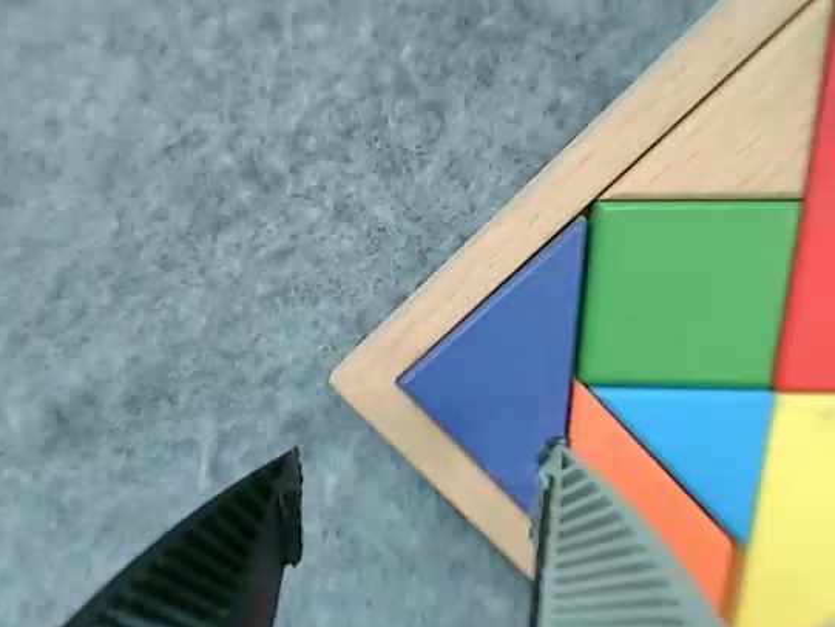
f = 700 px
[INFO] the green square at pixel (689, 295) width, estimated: 3.5 centimetres
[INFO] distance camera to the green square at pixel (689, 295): 13.0 centimetres
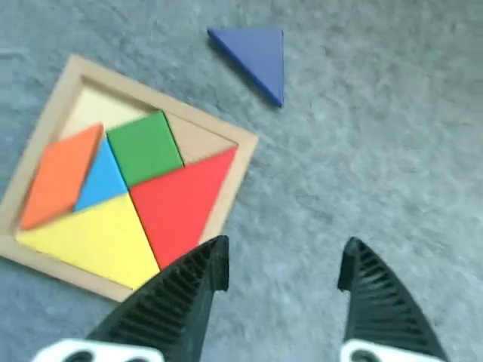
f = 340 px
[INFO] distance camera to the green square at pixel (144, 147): 19.9 centimetres
